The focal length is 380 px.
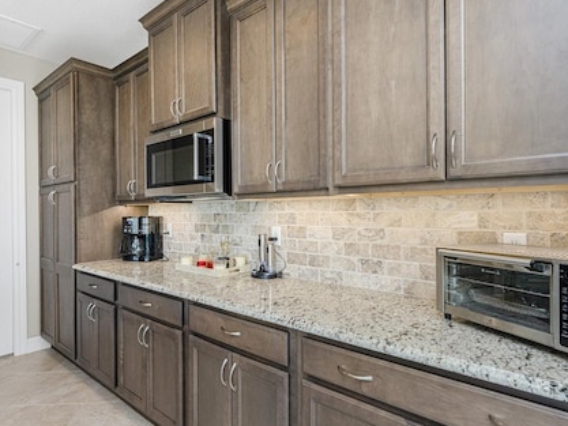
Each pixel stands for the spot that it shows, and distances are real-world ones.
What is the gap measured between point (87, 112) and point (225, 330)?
2.44 m

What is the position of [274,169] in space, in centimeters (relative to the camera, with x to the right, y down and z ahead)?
(-5, -23, 198)

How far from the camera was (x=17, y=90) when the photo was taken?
11.2ft

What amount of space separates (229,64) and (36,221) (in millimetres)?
2654

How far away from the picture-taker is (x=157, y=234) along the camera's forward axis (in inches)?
129

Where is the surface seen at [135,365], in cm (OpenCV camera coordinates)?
(-94, 96, 234)

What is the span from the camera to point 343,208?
2.11m

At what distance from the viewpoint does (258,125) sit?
2.05 metres

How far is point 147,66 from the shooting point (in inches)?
117

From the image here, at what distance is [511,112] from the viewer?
4.11 feet

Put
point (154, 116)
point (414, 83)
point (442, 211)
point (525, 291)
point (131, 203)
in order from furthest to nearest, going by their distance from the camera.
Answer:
1. point (131, 203)
2. point (154, 116)
3. point (442, 211)
4. point (414, 83)
5. point (525, 291)

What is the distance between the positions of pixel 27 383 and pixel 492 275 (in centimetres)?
335

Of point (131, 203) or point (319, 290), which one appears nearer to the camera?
point (319, 290)

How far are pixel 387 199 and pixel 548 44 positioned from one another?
922mm

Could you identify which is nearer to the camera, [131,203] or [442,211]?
[442,211]

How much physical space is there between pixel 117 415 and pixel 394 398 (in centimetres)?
205

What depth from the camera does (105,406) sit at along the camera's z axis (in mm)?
2569

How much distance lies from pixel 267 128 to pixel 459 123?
97cm

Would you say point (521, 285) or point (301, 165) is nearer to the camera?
point (521, 285)

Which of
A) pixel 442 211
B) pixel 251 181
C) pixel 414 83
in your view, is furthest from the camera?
pixel 251 181

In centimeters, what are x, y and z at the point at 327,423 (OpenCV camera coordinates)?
(16, 77, 139)

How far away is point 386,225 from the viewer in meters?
1.94

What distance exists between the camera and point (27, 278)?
3493 millimetres
